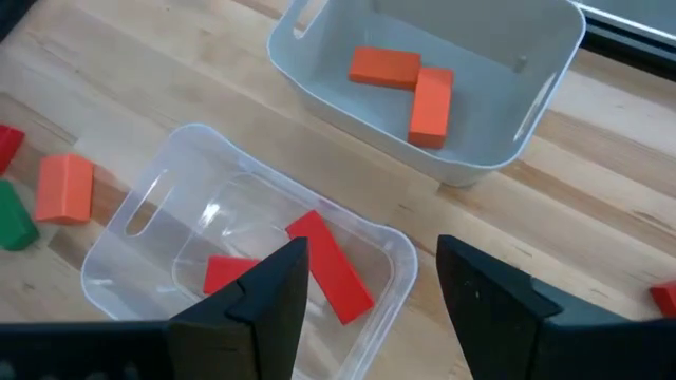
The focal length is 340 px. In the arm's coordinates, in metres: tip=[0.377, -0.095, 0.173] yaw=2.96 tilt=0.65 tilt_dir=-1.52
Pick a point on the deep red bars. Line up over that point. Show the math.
Deep red bars: at (327, 264)
Spot straight below the gripper: (395, 270)
Gap right in the image: about -0.051 m
Gap up in the image: about 0.004 m
Image right, in the arm's axes = (cos(yaw), sin(yaw)) = (cos(2.96), sin(2.96)) = (-0.984, 0.181)
Image up, in the arm's axes = (-sin(yaw), cos(yaw)) = (-0.181, -0.984)
Move = gap right * image right + gap up * image up = -0.051 * (-0.984, 0.181) + 0.004 * (-0.181, -0.984) = (0.049, -0.013) m
Goal = tip + move = (0.377, -0.095) + (0.049, -0.013) = (0.426, -0.108) m
Distance to move = sqrt(0.049^2 + (-0.013)^2) = 0.051 m
Lined up to begin with (within 0.02 m)? 0.051 >= 0.02, so no
